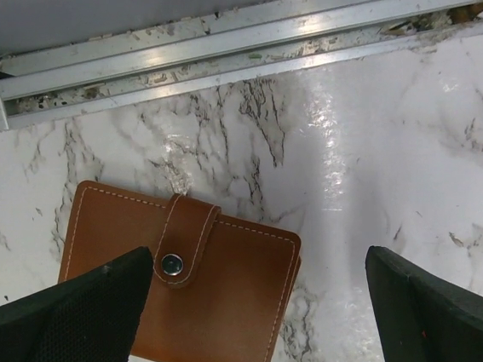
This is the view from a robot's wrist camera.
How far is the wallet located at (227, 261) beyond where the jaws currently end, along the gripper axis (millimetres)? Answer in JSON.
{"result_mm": 5}
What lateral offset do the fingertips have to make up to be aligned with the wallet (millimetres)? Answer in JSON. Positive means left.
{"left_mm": 15}
